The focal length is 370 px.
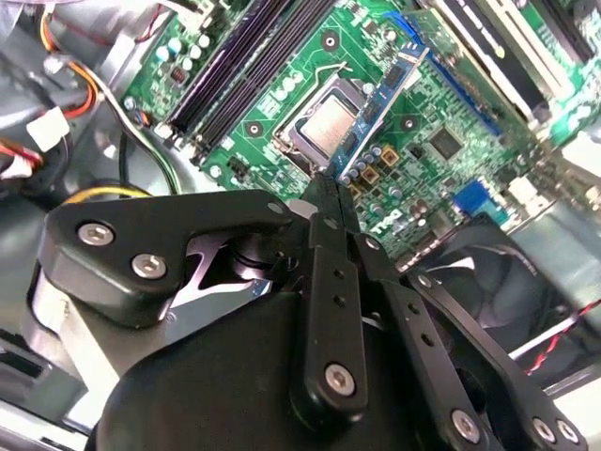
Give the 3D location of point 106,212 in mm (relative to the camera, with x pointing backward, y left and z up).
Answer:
(-81, 42, 2)

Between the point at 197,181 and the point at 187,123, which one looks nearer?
the point at 187,123

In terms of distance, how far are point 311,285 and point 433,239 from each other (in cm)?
23.0

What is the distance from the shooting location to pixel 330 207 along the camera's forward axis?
0.483 ft

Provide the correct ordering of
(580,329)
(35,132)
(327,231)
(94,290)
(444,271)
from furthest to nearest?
(444,271) → (35,132) → (580,329) → (327,231) → (94,290)

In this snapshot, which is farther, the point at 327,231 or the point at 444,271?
the point at 444,271

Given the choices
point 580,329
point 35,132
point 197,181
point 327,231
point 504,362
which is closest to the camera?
point 504,362

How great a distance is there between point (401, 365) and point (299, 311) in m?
0.025

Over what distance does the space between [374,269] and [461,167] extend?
185mm

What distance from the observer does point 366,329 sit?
0.307 feet

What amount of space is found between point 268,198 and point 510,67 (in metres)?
0.135

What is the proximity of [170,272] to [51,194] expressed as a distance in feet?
0.906

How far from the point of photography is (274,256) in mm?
114

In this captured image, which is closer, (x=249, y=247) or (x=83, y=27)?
(x=249, y=247)

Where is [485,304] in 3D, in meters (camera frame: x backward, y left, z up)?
(-0.188, -0.095, -0.042)

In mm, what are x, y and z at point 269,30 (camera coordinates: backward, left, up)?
(-226, 18, 117)

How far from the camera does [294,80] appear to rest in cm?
24.1

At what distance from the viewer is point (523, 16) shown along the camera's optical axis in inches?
8.40

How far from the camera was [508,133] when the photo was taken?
221 millimetres

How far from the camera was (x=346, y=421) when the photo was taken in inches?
2.41

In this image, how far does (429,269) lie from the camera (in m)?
0.245

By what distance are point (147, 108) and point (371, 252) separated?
0.651 ft

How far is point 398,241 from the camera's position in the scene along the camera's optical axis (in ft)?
0.976
